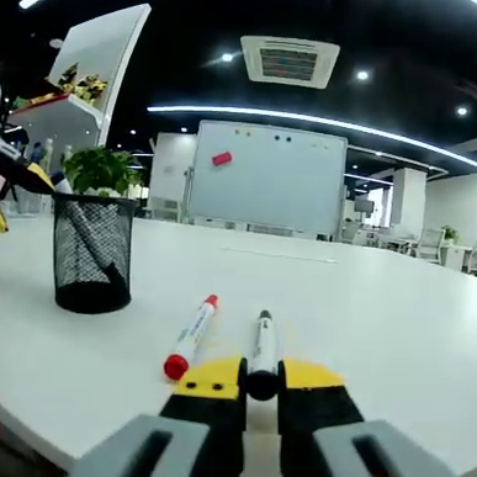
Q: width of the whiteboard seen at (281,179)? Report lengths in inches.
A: ~22.9 inches
